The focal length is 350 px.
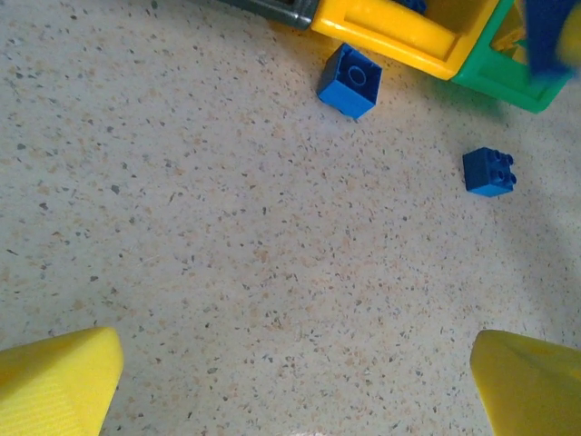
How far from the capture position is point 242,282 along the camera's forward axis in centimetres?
17.6

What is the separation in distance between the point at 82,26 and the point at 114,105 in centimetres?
4.1

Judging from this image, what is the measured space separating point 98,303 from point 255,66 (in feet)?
0.500

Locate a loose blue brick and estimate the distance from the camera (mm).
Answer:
[350,80], 214 mm

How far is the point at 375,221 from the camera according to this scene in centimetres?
22.7

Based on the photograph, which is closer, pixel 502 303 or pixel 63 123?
pixel 63 123

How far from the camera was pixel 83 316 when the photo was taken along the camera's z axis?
5.55 inches

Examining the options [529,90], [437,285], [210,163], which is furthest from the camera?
[529,90]

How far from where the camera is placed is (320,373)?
0.185 m

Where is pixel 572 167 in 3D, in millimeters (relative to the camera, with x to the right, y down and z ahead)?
(307, -54, 380)

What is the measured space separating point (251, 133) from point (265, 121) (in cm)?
1.3

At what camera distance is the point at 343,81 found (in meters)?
0.216

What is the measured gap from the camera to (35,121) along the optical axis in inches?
5.85

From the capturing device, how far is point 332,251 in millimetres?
206

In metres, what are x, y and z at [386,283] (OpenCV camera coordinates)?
(0.060, 0.041, 0.219)

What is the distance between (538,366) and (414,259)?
0.170 m

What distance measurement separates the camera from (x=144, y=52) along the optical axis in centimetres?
17.8

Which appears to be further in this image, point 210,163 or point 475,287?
point 475,287
